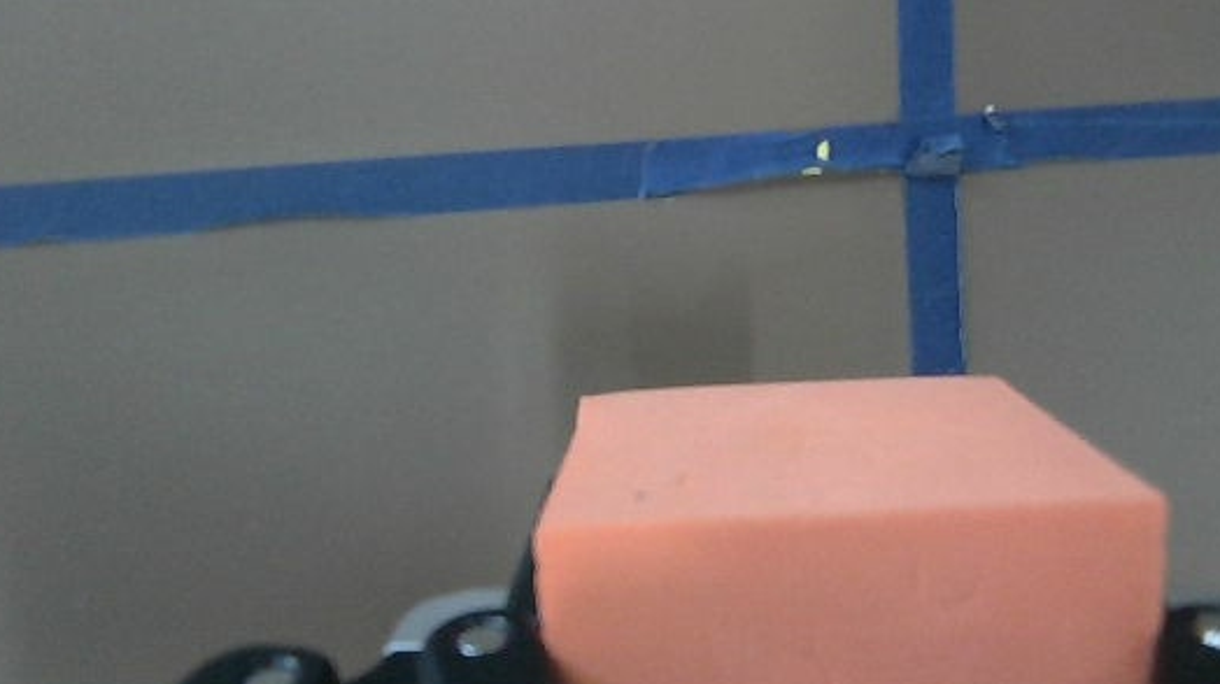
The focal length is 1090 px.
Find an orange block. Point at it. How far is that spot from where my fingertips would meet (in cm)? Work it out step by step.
Where the fingertips would meet: at (809, 532), depth: about 15.9 cm
Orange block: at (843, 603), depth: about 10.3 cm
Ahead = object depth - fingertip depth = 10.3 - 15.9 = -5.6 cm
Right of the fingertips: about -0.1 cm
Down from the fingertips: about -0.7 cm
Distance = sqrt(ahead^2 + right^2 + down^2) = sqrt((-5.6)^2 + (-0.1)^2 + (-0.7)^2) = 5.6 cm
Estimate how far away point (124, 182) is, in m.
0.178
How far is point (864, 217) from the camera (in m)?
0.190
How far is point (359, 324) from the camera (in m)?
0.183
